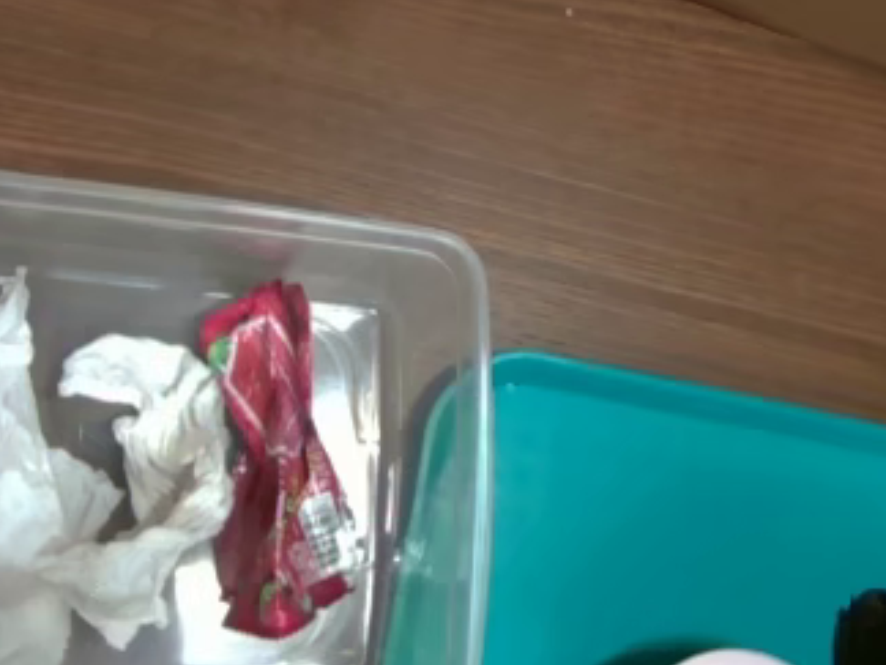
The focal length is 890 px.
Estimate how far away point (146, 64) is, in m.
0.401
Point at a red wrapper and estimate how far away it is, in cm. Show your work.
Pixel: (288, 540)
Edge pixels: (249, 294), (297, 630)
Apparent span = √((297 − 249)² + (630 − 294)²) = 339 px
Actual span ≈ 13.1 cm
Distance from the camera = focal length × actual span ÷ apparent span = 890 × 13.1 ÷ 339 = 34.4 cm
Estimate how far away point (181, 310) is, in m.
0.370
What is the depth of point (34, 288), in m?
0.359
